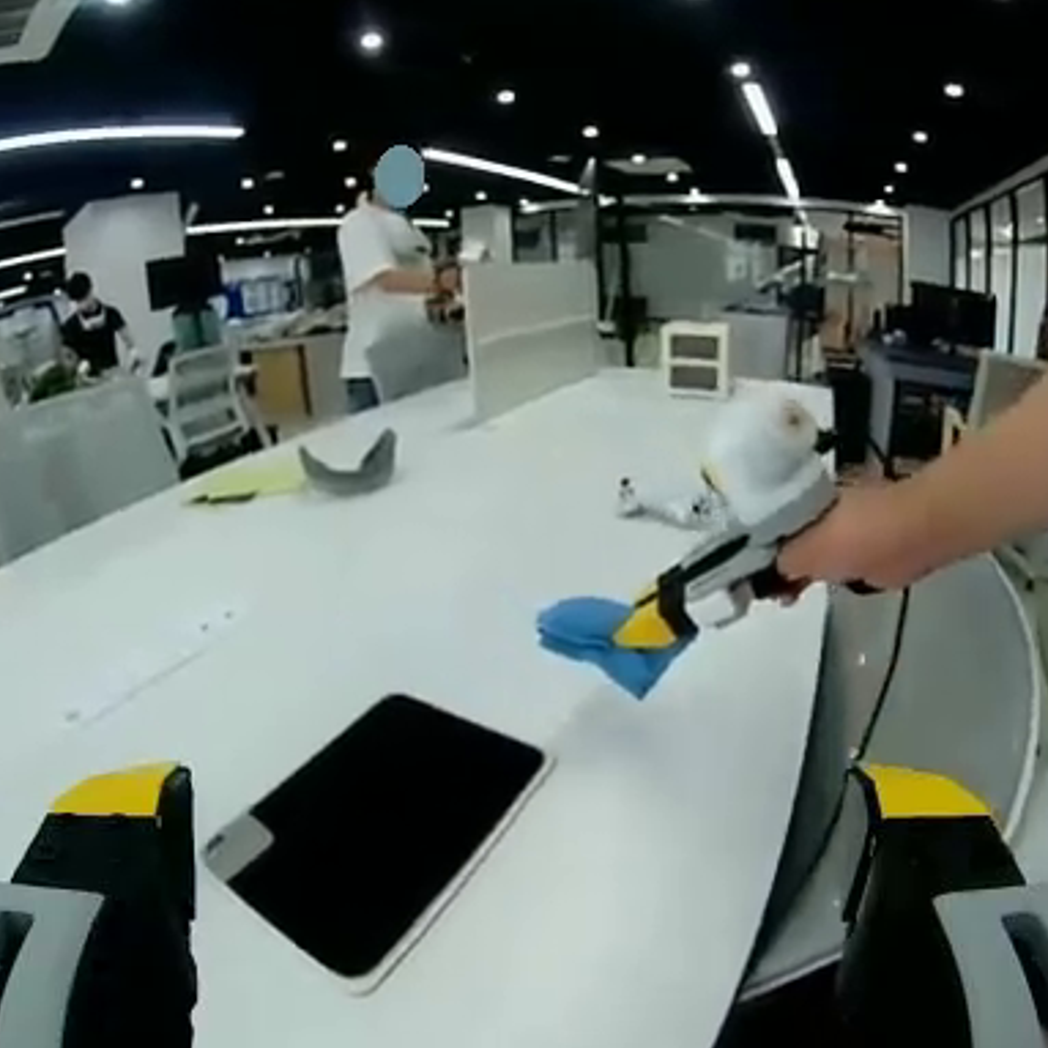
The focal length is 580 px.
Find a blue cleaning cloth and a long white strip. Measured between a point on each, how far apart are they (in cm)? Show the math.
Blue cleaning cloth: at (575, 627), depth ≈ 40.4 cm
Long white strip: at (217, 129), depth ≈ 349.1 cm
Offset across the image ≈ 402.4 cm
Depth offset = 349.1 - 40.4 = 308.7 cm
Total distance = √(offset across the image² + depth offset²) = √(402.4² + 308.7²) = 507.2 cm
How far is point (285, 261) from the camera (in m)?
5.448
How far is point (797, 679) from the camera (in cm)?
47.0
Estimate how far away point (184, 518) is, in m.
0.919
